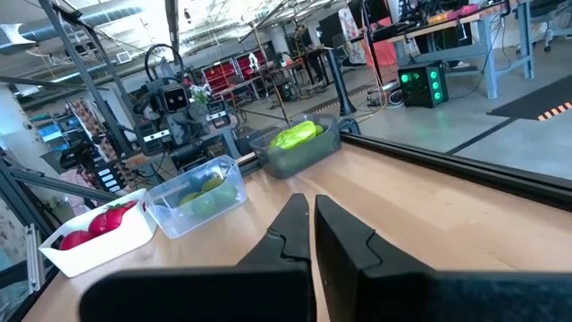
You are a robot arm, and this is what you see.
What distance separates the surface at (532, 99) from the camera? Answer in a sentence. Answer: The estimated depth of the surface at (532, 99) from the camera is 2461 millimeters.
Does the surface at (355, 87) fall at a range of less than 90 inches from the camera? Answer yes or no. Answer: no
